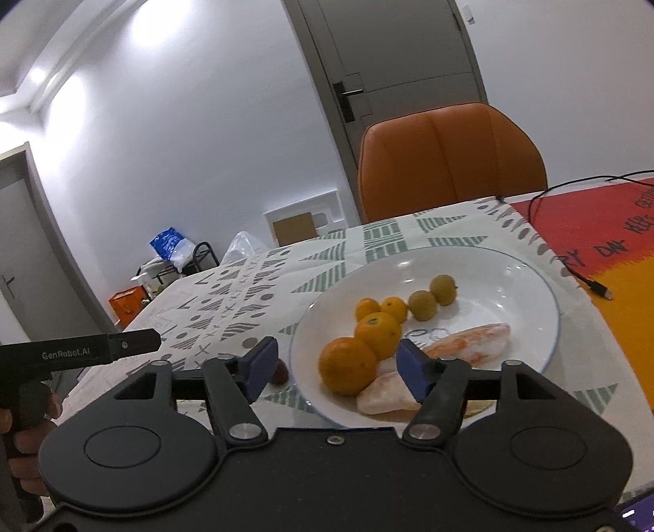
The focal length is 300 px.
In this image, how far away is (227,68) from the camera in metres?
1.392

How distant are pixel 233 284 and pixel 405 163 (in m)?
0.479

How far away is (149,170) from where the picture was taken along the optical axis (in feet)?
5.653

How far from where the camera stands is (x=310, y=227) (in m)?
1.763

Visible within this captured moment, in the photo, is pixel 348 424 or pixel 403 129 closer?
pixel 348 424

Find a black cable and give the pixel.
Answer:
(600,289)

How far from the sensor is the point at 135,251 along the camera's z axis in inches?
80.20

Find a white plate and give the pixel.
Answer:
[527,286]

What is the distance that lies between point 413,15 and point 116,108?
1.994 metres

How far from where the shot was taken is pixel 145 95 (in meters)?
1.466

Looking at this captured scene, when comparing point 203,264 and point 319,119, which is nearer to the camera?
point 319,119

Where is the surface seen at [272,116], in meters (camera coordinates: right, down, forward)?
(-0.357, -0.855, 1.526)

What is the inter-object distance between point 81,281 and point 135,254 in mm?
698

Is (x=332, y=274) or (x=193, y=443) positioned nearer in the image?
(x=193, y=443)

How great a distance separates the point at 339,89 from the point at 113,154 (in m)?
1.667

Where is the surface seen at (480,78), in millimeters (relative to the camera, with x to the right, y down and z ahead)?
(788, -1042, 1285)

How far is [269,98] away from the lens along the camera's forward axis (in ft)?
4.839

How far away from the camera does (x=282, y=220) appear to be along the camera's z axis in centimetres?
175.9

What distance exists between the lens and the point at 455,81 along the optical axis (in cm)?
132.0
